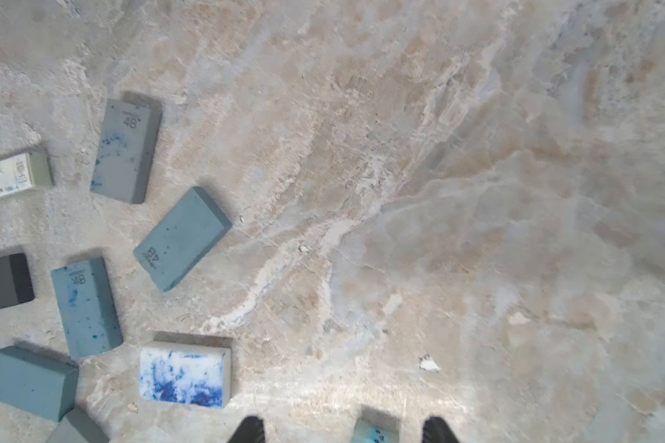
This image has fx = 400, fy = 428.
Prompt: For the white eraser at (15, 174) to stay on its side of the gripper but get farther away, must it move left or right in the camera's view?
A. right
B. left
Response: B

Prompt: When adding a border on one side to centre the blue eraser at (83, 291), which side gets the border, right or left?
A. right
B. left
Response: B

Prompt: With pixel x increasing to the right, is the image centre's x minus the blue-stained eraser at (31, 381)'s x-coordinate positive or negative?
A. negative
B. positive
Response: B

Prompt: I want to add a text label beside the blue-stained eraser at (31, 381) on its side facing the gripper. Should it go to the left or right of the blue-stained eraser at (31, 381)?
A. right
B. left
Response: A

